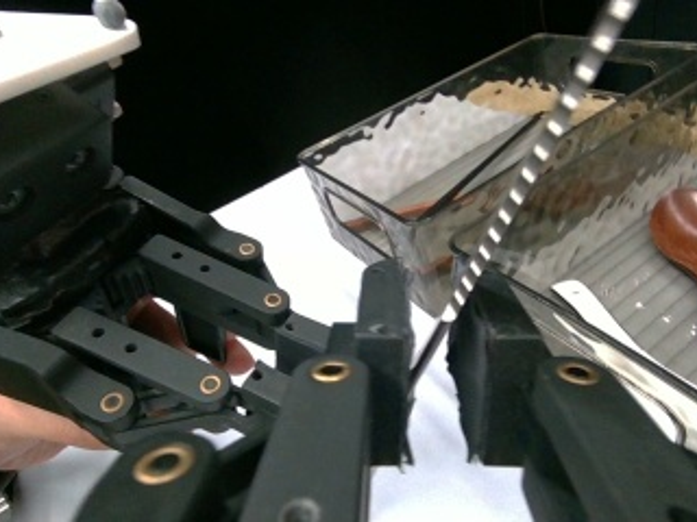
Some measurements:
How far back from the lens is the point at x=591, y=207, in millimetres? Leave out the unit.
274
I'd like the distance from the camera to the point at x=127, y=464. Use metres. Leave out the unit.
0.054
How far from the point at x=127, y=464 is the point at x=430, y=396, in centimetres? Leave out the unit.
21.5
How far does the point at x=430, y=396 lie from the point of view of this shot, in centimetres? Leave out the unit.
25.2
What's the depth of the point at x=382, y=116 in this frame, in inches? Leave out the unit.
15.1
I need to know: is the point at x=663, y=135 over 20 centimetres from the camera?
yes
